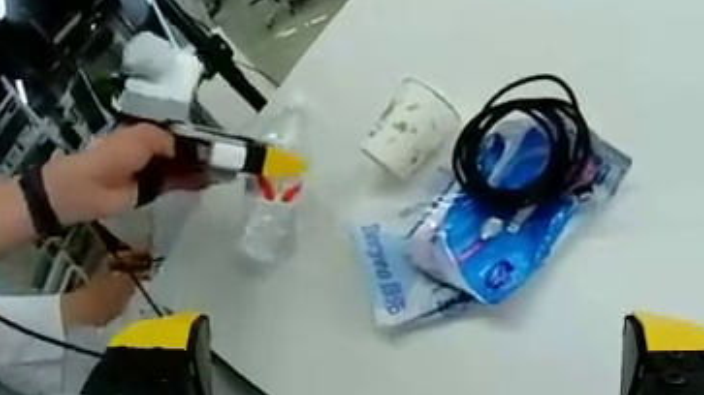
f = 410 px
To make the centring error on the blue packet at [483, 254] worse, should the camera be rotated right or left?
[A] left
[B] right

[A]

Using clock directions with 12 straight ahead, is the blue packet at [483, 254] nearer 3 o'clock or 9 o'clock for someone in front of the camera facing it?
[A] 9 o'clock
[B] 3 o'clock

[A]

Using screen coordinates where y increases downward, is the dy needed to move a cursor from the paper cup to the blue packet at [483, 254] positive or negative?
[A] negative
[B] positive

[B]

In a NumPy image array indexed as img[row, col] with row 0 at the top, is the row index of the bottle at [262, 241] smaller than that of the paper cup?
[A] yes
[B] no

[B]

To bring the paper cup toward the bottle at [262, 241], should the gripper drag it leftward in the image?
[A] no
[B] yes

[B]

